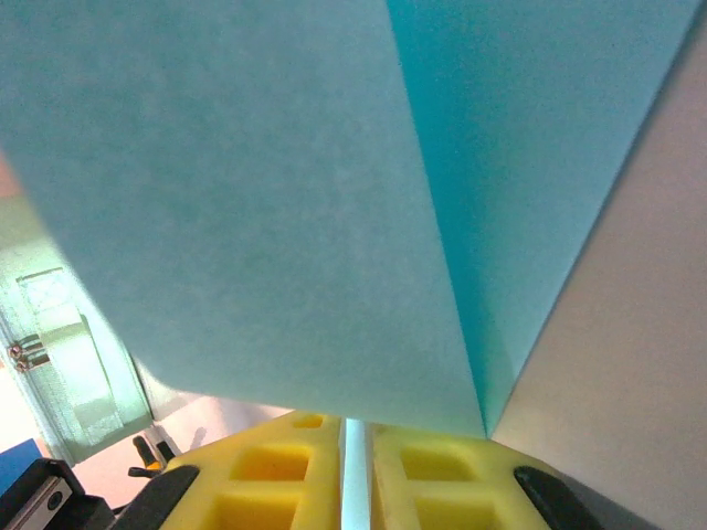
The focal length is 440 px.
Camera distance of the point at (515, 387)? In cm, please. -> The depth is 6.3 centimeters.
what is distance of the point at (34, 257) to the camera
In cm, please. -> Its depth is about 36.1 centimeters.
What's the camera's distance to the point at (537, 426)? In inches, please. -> Estimated at 2.5 inches.
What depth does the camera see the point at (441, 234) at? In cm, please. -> That's 6.1 centimeters.
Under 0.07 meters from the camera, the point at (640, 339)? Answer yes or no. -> yes
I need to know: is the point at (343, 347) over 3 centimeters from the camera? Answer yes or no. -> yes
